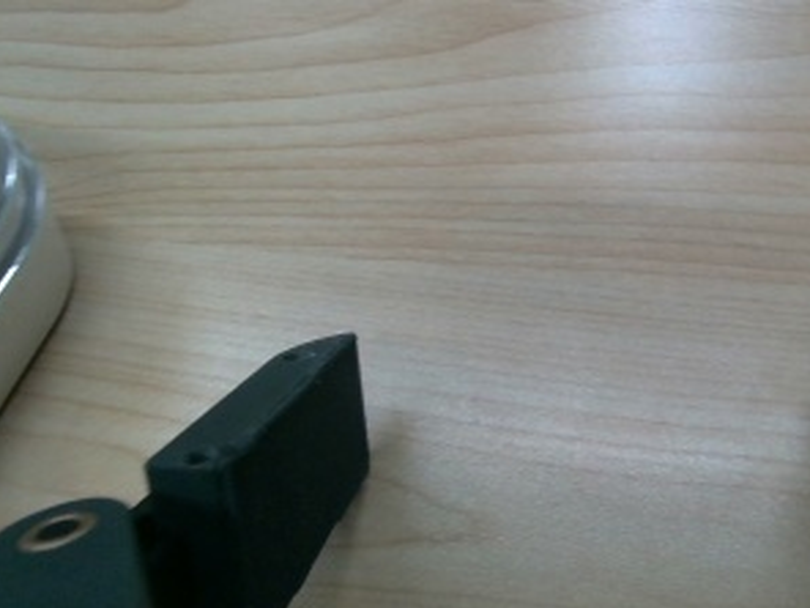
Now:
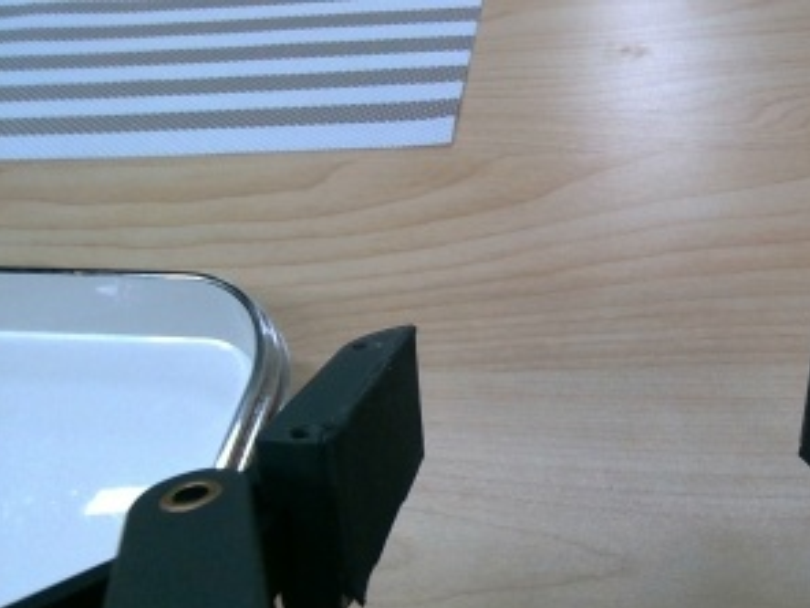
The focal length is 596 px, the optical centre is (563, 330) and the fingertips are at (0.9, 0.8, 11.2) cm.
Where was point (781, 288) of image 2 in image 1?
[747, 187]
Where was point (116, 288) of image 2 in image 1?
out of view
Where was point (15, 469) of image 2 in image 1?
out of view
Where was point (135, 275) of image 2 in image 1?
out of view
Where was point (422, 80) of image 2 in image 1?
out of view
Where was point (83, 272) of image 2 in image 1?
out of view
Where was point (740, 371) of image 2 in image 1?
[676, 285]
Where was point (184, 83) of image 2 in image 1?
out of view
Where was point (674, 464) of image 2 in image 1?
[567, 398]
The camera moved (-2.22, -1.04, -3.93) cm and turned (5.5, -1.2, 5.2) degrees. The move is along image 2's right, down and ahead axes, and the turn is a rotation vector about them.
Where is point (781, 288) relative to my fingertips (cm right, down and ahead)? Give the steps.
Same point in image 1: (747, 187)
Lens distortion: small
Corrected for the turn = (747, 187) rotated by (-5.5, 1.2, -5.2) degrees = (746, 229)
Disparity in y = 229 - 288 = -59 px
Pixels from centre = 229 - 330 = -101 px
Depth = (focal length × move down - pixels from centre × move ahead) / disparity = (596 × (-1.04) - (-101) × (-3.93)) / (-59) = (-619.84 - 396.93) / (-59) = -1016.77 / (-59) = 17.2 cm
Right of the camera = (x - centre x) × depth / focal length = (781 - 563) × 17.2 / 596 = 6.3 cm
Down from the camera = (y - centre y) × depth / focal length = (288 - 330) × 17.2 / 596 = -1.2 cm
From the fingertips = (right, down, depth) - fingertips = (6.3, -1.2, 17.2) - (0.9, 0.8, 11.2) = (5.4, -2.0, 6.0) cm
Would closing now pinch that exact spot? no
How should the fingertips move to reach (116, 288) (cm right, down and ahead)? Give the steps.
Same point in image 1: out of view, so can't triangulate
Estimated depth ≈ 15.3 cm
Right of the camera = (x - centre x) × depth / focal length = (116 - 563) × 15.3 / 596 = -11.5 cm
Down from the camera = (y - centre y) × depth / focal length = (288 - 330) × 15.3 / 596 = -1.1 cm
From the fingertips = (right, down, depth) - fingertips = (-11.5, -1.1, 15.3) - (0.9, 0.8, 11.2) = (-12.4, -1.9, 4.1) cm
Would closing now pinch that exact spot? no
